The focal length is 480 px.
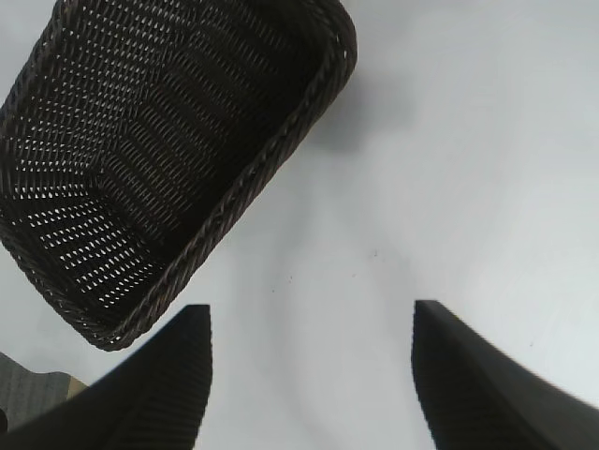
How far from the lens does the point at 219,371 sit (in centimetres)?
41.0

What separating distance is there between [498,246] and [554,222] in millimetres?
37

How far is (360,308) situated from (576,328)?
14.1cm

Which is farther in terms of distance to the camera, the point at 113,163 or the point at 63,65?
the point at 113,163

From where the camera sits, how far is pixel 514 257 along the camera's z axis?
32.3 centimetres

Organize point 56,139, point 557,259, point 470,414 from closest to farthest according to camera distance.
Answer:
point 470,414 < point 557,259 < point 56,139

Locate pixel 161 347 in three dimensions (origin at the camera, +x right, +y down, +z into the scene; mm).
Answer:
(-28, 26, 95)

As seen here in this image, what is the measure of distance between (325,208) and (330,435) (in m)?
0.178

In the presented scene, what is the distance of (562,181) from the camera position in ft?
1.017

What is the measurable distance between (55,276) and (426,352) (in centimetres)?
32.6

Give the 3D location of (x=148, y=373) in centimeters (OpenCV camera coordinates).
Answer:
(-2.7, 2.8, 8.5)

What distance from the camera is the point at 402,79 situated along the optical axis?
34.1 centimetres

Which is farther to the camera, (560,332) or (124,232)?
(124,232)

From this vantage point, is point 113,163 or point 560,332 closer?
point 560,332

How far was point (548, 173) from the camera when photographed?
0.313 metres

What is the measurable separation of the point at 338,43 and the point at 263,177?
8.5 cm

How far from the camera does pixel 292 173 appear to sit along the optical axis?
37.5 centimetres

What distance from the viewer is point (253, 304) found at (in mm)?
392

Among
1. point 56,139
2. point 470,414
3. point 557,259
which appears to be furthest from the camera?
point 56,139

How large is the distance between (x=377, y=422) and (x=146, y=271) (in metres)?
0.215

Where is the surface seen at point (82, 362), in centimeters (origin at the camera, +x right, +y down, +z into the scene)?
(-21.7, 14.6, 47.7)

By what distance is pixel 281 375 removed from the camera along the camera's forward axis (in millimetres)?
387

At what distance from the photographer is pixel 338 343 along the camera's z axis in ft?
1.206
